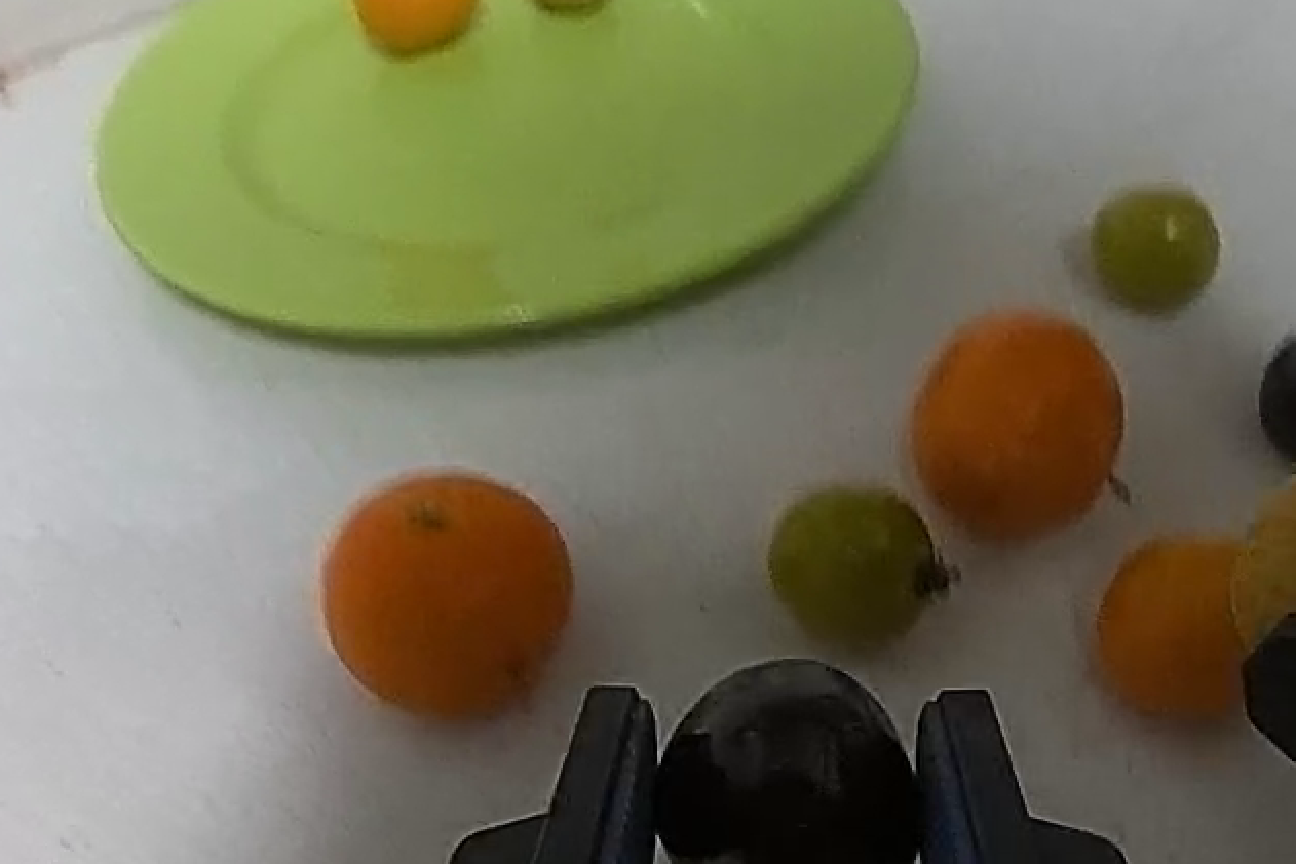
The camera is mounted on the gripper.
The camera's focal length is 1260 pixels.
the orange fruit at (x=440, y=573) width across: 40 millimeters
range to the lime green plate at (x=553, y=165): 308 millimeters
